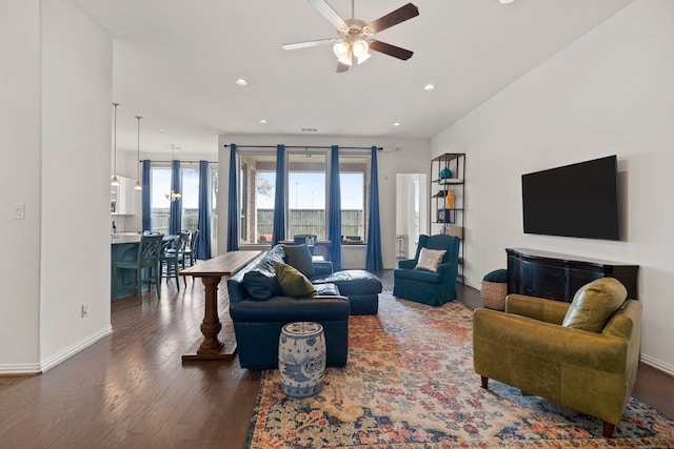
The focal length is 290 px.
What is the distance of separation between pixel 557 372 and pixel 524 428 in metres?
0.40

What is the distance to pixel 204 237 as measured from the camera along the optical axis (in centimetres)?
823

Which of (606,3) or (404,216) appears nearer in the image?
(606,3)

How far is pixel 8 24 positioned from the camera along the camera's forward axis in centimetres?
237

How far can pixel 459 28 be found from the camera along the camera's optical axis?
299 centimetres

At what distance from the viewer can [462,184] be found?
5.65 m

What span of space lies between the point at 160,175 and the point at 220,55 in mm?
6492

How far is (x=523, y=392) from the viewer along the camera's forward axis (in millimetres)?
2014

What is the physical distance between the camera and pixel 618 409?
5.43 ft

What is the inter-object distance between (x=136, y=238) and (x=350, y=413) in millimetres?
4723

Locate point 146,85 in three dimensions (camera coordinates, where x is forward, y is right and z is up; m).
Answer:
(4.35, -2.82, 2.06)

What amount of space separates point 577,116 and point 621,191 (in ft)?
3.20

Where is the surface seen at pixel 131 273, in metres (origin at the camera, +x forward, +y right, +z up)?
(4.90, -3.43, -0.83)

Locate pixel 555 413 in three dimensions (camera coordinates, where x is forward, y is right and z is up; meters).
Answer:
(1.93, 1.44, -1.25)

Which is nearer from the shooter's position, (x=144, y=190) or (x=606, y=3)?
(x=606, y=3)

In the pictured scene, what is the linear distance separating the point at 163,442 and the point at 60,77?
3.07m

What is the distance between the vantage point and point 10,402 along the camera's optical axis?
2.02 m

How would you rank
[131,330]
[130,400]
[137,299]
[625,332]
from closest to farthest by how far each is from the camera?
1. [625,332]
2. [130,400]
3. [131,330]
4. [137,299]

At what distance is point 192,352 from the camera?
280 cm

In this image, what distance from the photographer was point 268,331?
2.43 meters

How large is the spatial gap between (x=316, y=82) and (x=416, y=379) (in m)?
3.88

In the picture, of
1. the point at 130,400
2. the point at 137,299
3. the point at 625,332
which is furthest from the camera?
the point at 137,299

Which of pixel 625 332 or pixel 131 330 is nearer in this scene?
pixel 625 332
